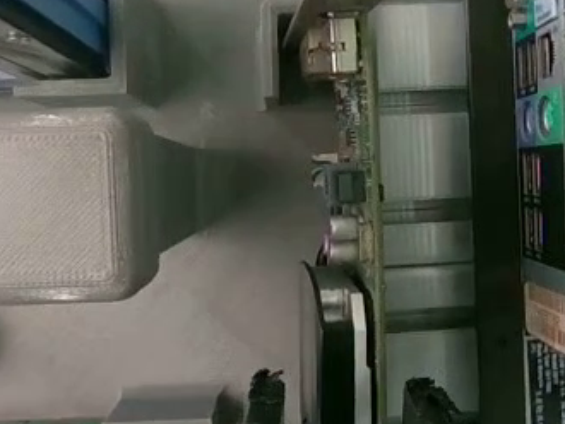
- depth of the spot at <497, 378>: 22.9 centimetres.
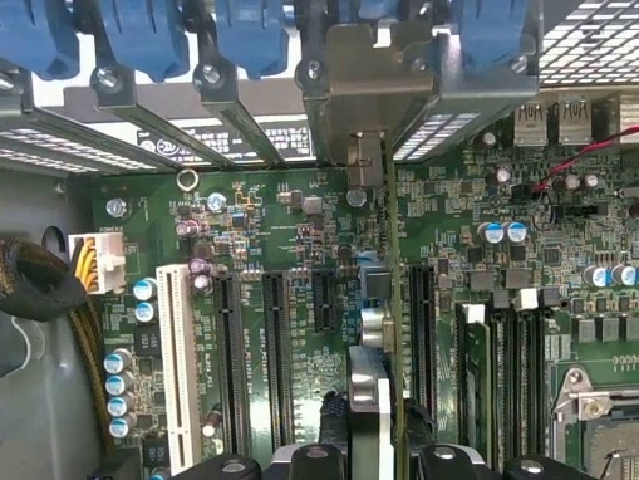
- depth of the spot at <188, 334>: 20.7 centimetres.
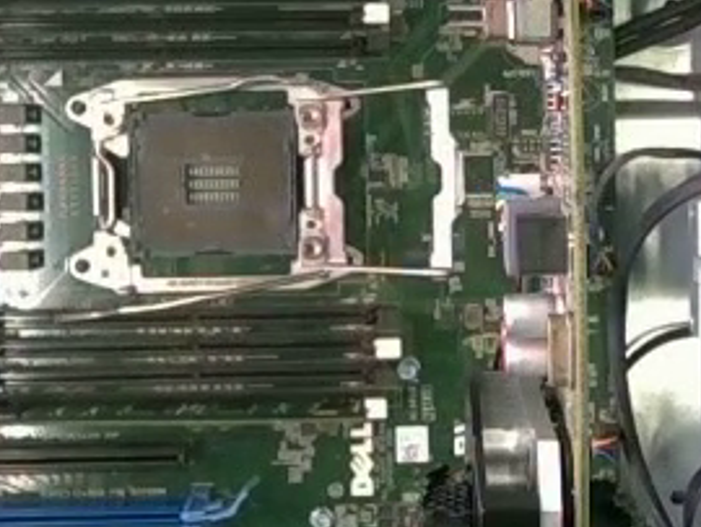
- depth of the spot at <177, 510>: 37.2 centimetres.
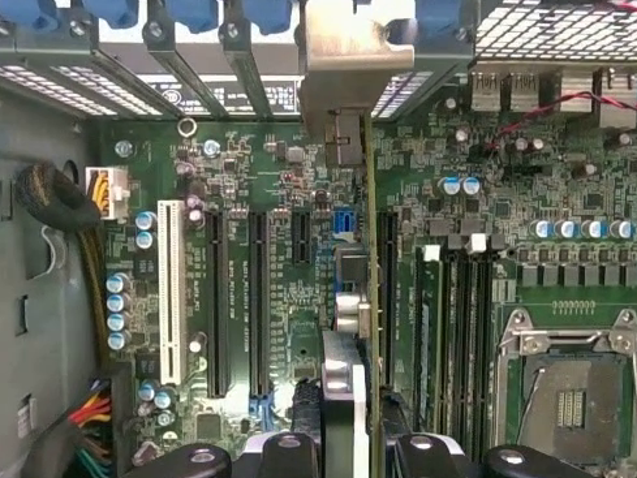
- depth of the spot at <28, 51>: 13.6 centimetres.
